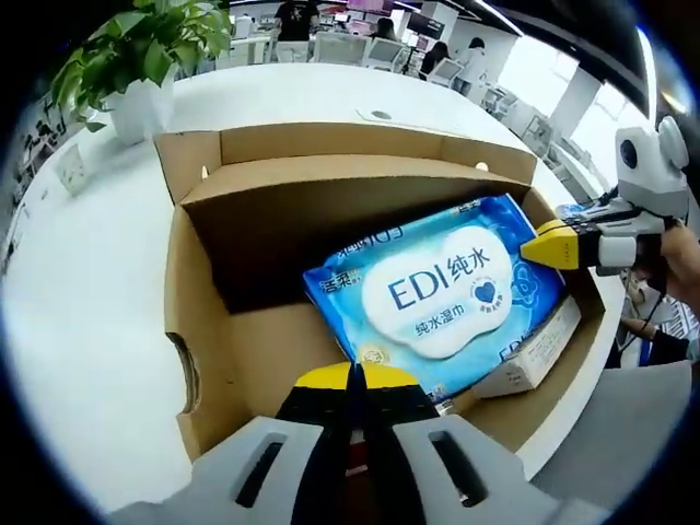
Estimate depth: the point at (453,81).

Roughly 2238 millimeters.

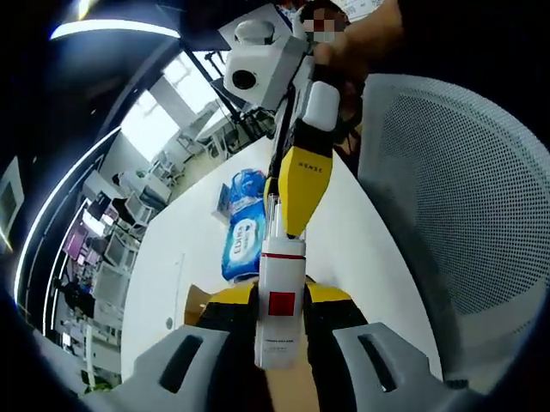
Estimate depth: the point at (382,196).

Roughly 294 millimeters.

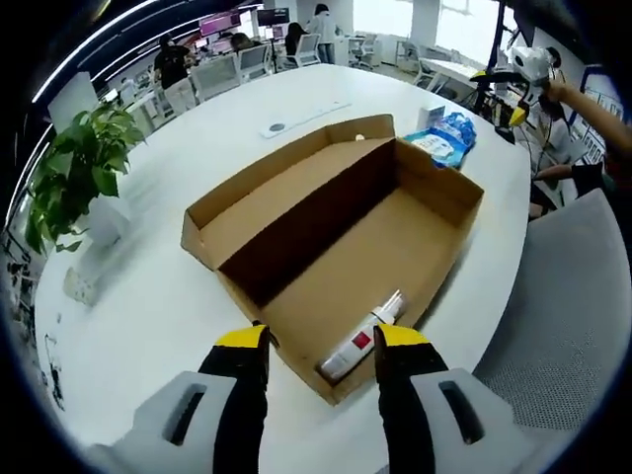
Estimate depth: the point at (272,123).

Roughly 477 millimeters.

